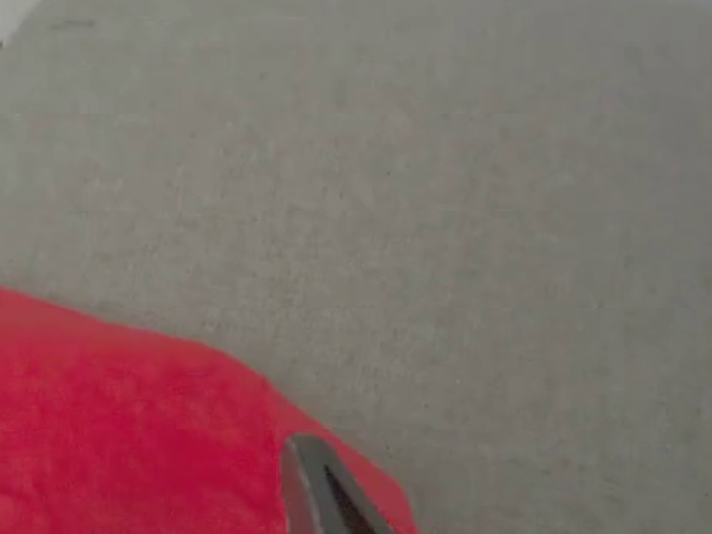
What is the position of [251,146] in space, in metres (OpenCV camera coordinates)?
(-0.039, -0.044, 0.281)

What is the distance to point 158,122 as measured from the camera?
28.7 centimetres

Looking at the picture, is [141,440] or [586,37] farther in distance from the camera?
[586,37]

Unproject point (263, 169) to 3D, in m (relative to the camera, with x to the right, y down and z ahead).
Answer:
(-0.034, -0.035, 0.274)

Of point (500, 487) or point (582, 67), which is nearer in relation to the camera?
point (500, 487)

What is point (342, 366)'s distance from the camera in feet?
0.739

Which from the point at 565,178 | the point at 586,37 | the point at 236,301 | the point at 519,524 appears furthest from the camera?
the point at 586,37

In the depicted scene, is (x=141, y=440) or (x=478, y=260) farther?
(x=478, y=260)

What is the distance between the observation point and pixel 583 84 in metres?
0.313

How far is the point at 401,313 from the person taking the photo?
0.784 ft

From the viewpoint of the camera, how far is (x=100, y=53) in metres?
0.314

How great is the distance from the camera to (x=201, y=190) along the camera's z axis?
26.5 cm

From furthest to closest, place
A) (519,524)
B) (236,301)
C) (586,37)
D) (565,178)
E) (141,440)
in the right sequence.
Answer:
(586,37) > (565,178) > (236,301) > (519,524) > (141,440)

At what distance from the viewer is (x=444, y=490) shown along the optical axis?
20.5cm

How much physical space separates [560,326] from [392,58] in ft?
0.438

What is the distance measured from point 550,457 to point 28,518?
13.7 centimetres

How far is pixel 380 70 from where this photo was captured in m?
0.312

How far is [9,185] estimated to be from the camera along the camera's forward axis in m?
0.263

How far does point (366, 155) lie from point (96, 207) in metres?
0.098

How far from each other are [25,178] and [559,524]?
0.689ft

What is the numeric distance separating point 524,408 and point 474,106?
12.5 centimetres

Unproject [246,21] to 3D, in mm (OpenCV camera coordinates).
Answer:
(-47, -104, 329)

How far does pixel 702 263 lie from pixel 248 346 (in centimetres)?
14.2
